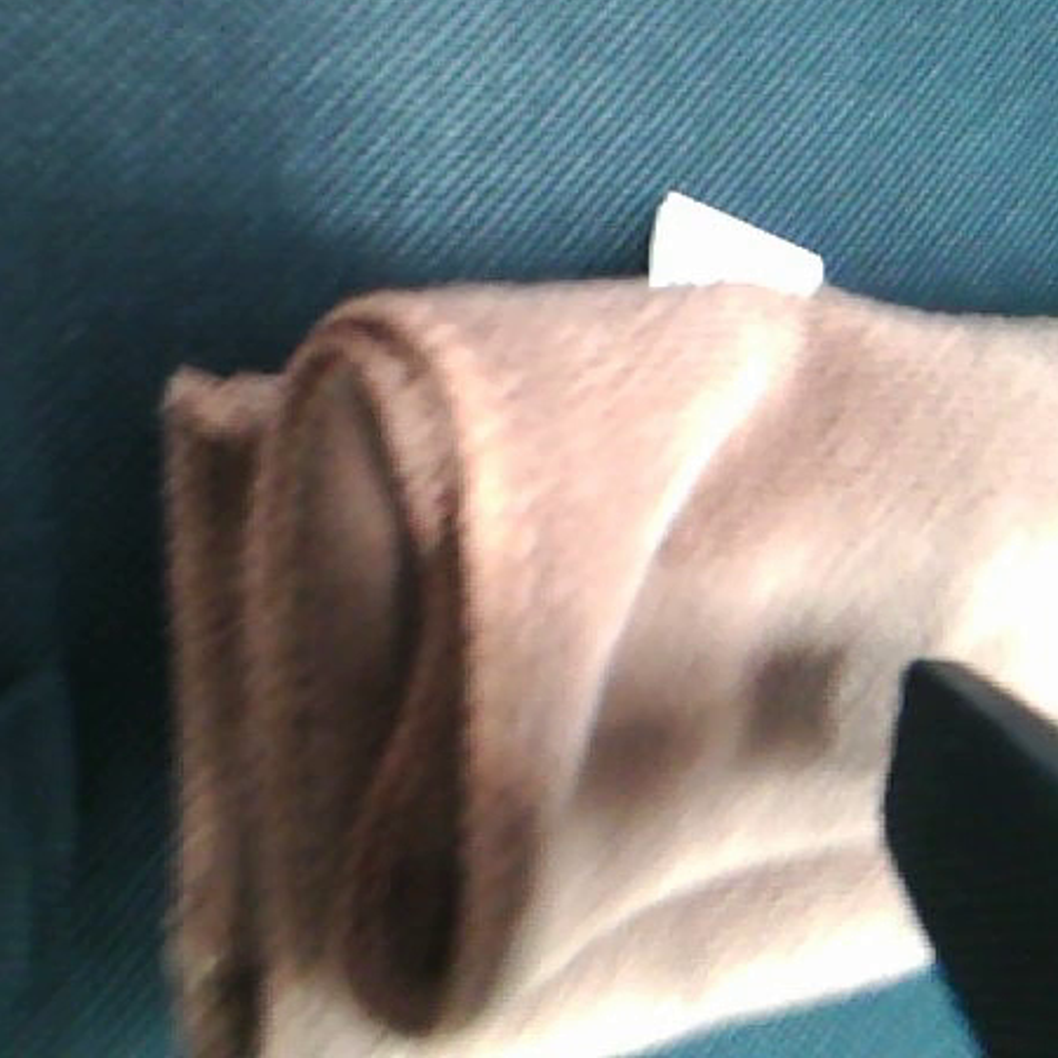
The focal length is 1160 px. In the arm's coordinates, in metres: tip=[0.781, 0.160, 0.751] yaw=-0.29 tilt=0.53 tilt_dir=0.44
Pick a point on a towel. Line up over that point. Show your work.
Towel: pixel (664, 647)
Spot straight below the gripper: (479, 747)
Error right in the picture: about 0.013 m
Error up in the picture: about 0.012 m
Picture right, in the arm's axes = (cos(yaw), sin(yaw)) = (cos(-0.29), sin(-0.29)) = (0.958, -0.286)
Picture up, in the arm's axes = (-sin(yaw), cos(yaw)) = (0.286, 0.958)
Move = error right * picture right + error up * picture up = 0.013 * (0.958, -0.286) + 0.012 * (0.286, 0.958) = (0.016, 0.008) m
Goal = tip + move = (0.781, 0.160) + (0.016, 0.008) = (0.797, 0.168) m
Length of the move = sqrt(0.016^2 + 0.008^2) = 0.018 m
Lined up before the move (within 0.02 m)? 0.018 < 0.02, so yes
